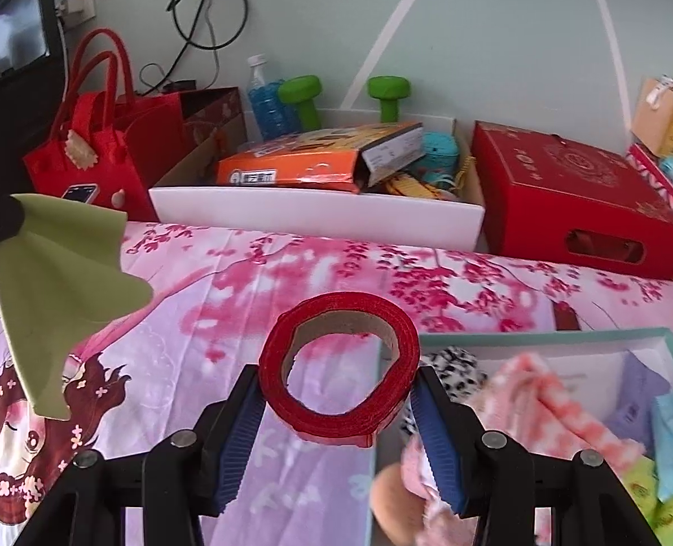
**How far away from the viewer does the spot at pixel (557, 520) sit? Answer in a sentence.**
From where the picture was taken, the spot at pixel (557, 520) is about 5.5 centimeters away.

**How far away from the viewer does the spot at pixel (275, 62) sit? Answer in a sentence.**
From where the picture was taken, the spot at pixel (275, 62) is about 54.2 centimeters away.

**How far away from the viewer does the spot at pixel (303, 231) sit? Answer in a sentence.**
From where the picture was taken, the spot at pixel (303, 231) is about 38.7 centimeters away.

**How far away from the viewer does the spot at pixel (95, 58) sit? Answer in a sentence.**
From where the picture was taken, the spot at pixel (95, 58) is about 38.0 centimeters away.

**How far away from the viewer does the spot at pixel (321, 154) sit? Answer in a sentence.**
From where the picture was taken, the spot at pixel (321, 154) is about 35.7 centimeters away.

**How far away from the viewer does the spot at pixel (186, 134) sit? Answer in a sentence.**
From where the picture was taken, the spot at pixel (186, 134) is about 46.5 centimeters away.

